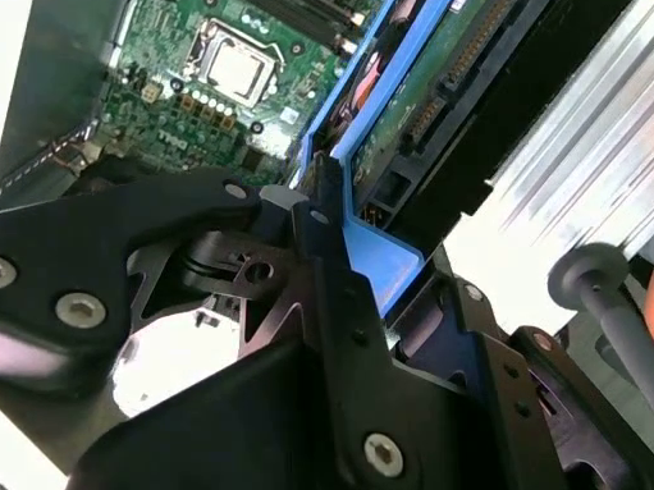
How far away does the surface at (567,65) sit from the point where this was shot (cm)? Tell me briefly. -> The surface at (567,65) appears at a camera distance of 11.1 cm.
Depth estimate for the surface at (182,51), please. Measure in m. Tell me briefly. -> The camera sees the surface at (182,51) at a depth of 0.407 m.
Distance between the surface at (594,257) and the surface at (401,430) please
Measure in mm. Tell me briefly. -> The distance separating the surface at (594,257) and the surface at (401,430) is roughly 508 mm.
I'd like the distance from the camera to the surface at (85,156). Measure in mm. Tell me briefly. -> The estimated depth of the surface at (85,156) from the camera is 422 mm.
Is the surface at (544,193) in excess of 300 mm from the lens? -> yes
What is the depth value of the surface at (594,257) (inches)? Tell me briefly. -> The surface at (594,257) sits 19.9 in from the camera.
